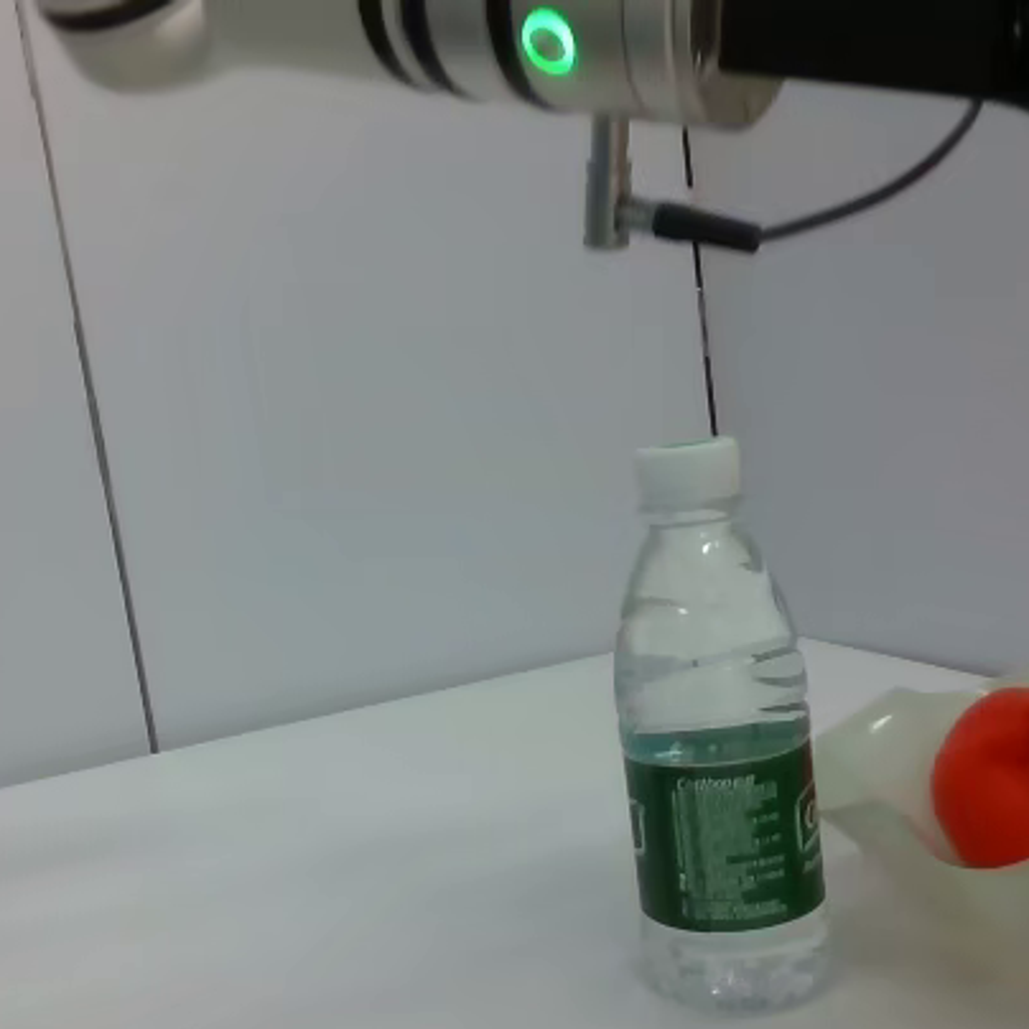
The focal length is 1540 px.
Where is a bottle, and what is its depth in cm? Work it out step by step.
Pixel: (709, 660)
Opposite edges: (690, 446), (739, 1010)
Size in the image = sqrt((739 - 690)**2 + (1010 - 446)**2) = 566 px
True size ~ 17.5 cm
Depth = focal length * true size / size in the image = 1540 * 17.5 / 566 = 47.6 cm
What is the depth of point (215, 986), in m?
0.561
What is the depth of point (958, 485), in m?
0.843
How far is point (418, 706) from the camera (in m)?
0.942
